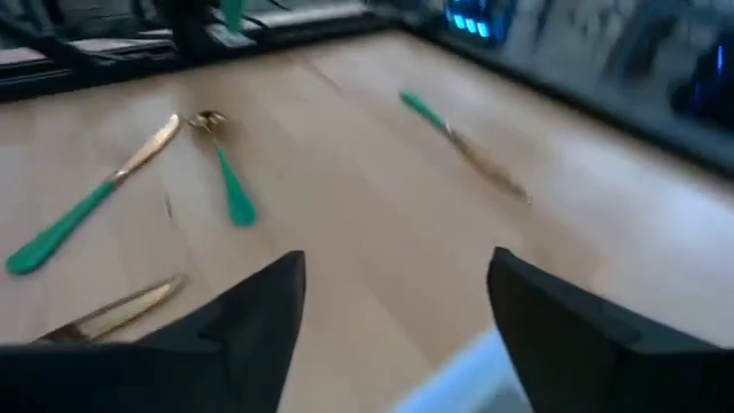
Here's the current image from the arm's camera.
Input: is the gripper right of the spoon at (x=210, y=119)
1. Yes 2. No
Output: 1
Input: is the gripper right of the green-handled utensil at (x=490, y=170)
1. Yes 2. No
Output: 2
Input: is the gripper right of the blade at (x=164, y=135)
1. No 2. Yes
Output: 2
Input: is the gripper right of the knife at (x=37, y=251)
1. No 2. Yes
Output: 2
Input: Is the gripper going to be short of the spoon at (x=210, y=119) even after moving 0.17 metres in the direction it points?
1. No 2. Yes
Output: 2
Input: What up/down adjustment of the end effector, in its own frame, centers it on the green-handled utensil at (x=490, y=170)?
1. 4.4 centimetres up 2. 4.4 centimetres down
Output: 2
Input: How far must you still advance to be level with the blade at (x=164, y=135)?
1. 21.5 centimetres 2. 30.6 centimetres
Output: 2
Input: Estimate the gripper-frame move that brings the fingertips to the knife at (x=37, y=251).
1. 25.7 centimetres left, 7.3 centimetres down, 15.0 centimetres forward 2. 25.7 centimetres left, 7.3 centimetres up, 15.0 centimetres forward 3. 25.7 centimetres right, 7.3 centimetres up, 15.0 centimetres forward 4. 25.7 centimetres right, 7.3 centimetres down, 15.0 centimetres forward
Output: 1
